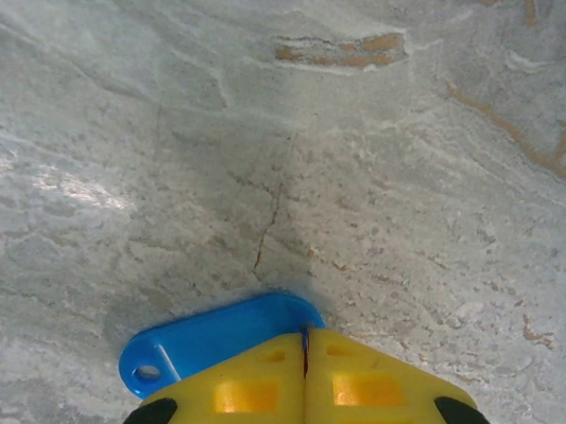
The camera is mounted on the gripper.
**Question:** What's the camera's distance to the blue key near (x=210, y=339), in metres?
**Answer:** Seen from the camera, the blue key near (x=210, y=339) lies at a depth of 0.096 m.

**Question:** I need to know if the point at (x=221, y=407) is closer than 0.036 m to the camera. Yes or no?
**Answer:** No

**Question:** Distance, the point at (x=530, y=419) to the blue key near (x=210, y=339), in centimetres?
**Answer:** The point at (x=530, y=419) and the blue key near (x=210, y=339) are 9.8 cm apart.

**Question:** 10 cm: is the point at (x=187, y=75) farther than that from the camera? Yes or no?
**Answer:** No

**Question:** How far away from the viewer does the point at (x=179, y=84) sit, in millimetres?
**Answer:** Seen from the camera, the point at (x=179, y=84) lies at a depth of 75 mm.

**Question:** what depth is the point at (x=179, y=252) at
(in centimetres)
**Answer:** Measured from the camera, the point at (x=179, y=252) is 8.9 cm away.

